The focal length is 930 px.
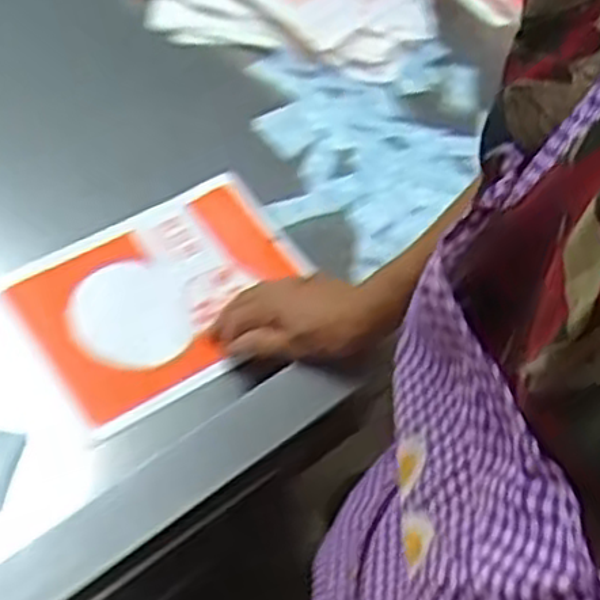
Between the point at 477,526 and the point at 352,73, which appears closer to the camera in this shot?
the point at 477,526

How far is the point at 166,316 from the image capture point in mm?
761

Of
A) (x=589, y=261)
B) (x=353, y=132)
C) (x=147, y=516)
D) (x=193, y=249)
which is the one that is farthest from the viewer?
(x=353, y=132)

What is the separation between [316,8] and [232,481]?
0.56 m

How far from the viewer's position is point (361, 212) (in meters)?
0.85

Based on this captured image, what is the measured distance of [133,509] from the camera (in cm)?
58.7

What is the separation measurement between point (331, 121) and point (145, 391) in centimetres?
35.4

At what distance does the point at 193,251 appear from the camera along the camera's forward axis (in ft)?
2.61

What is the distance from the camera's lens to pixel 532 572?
0.27 metres

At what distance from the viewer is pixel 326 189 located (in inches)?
34.06

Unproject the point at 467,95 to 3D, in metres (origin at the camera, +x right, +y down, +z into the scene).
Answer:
(0.180, -0.220, 1.006)

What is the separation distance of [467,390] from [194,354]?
1.410 ft

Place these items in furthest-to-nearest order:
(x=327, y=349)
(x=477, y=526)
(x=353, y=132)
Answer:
(x=353, y=132) > (x=327, y=349) > (x=477, y=526)

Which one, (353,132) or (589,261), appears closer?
(589,261)

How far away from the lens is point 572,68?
12.97 inches

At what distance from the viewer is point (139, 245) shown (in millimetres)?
788

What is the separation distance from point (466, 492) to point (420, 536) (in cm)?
3.0

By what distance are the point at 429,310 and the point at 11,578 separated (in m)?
0.34

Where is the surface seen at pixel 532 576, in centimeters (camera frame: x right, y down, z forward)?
(6.7, 8.0, 27.3)

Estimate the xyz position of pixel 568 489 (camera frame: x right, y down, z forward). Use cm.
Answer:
(7.6, 5.3, 26.6)

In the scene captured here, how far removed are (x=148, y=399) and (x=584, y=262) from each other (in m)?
0.51

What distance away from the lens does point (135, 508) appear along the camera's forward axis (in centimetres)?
58.8
